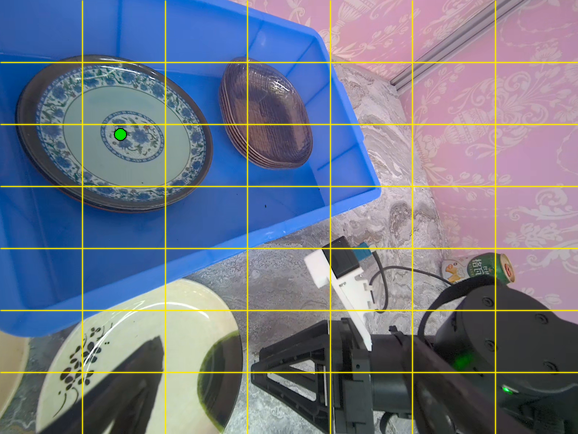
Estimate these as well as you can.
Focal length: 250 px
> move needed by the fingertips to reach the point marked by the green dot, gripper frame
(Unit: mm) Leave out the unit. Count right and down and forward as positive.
-152, -42, 181
